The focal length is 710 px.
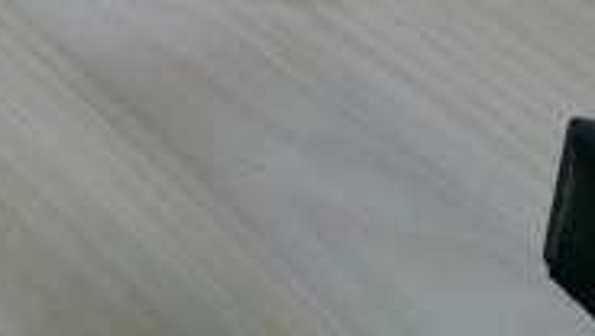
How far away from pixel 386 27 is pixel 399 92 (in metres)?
0.02

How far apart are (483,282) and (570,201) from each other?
0.325 ft

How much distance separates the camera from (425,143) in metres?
0.21

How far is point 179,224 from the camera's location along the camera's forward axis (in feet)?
0.61

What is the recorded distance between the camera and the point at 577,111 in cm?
21.9

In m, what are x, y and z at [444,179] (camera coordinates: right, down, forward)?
(0.039, 0.003, 0.203)

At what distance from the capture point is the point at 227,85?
0.20m

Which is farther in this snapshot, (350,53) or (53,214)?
(350,53)

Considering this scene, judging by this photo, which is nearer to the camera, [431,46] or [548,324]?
[548,324]

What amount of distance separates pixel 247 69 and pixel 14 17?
0.237 ft

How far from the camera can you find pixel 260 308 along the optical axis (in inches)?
7.15

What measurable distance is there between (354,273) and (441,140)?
47 millimetres

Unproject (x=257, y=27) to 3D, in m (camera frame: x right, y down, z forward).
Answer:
(-0.013, -0.043, 0.211)

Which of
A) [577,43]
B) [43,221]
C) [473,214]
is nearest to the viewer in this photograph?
[43,221]

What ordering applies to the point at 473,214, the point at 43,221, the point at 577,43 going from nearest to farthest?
1. the point at 43,221
2. the point at 473,214
3. the point at 577,43

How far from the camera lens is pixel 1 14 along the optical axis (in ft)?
0.65

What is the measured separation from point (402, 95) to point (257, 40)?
4.5 cm

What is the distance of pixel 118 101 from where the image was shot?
7.68 inches

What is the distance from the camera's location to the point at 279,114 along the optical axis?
20.2 cm

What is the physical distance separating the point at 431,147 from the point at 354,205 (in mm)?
29

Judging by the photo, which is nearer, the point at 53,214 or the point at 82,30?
the point at 53,214

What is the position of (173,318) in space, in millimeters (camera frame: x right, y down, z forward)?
(-31, 37, 177)

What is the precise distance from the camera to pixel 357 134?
20.4 centimetres
